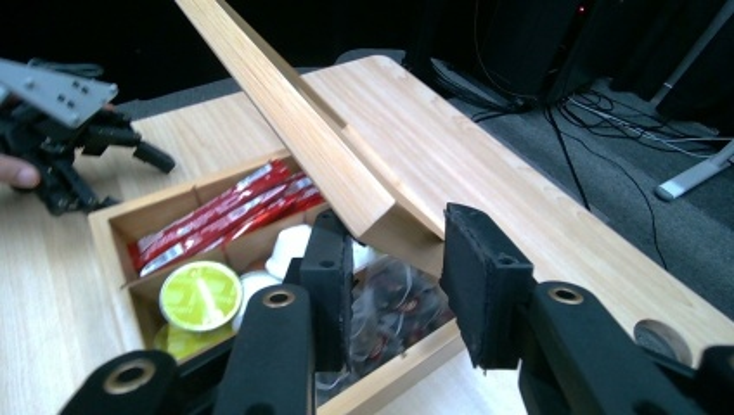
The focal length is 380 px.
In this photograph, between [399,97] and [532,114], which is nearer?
[399,97]

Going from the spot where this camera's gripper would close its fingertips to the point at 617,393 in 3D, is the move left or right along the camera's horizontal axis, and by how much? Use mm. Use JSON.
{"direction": "right", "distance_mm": 23}

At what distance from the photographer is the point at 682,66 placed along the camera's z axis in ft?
5.56

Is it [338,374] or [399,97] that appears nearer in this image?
[338,374]

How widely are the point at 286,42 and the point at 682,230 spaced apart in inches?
62.11

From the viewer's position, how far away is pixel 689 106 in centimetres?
170.4

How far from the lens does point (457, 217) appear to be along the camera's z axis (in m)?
0.09

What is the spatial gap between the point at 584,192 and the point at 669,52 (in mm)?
907

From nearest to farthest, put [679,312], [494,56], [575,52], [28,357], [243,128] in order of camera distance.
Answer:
[28,357], [679,312], [243,128], [575,52], [494,56]

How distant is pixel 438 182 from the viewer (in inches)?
17.84

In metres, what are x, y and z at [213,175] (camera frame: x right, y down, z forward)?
(-0.134, -0.029, 0.330)

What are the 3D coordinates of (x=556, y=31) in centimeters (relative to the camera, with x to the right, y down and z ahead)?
(72.3, -66.9, 141.1)

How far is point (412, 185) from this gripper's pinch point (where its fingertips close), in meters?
0.34

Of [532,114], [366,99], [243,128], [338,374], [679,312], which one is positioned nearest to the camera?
[338,374]

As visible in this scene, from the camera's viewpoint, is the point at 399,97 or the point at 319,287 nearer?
the point at 319,287

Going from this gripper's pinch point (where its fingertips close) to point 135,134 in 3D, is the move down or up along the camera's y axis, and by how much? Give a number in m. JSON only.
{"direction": "up", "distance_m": 0.087}

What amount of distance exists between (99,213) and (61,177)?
0.08 m

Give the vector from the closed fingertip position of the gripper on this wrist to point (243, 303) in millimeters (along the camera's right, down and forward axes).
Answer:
(-98, 61, 161)

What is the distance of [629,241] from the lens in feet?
4.20

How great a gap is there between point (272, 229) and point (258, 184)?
0.05 meters

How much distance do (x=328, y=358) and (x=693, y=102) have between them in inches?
88.83

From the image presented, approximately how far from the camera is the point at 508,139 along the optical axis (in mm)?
1581

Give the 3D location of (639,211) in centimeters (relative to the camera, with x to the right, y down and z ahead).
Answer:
(100.8, 1.2, 137.1)

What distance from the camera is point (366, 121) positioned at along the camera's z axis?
1.693 ft

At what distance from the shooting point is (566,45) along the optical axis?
1.48 metres

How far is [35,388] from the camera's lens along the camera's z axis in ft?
0.91

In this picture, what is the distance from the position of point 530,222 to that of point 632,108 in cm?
184.3
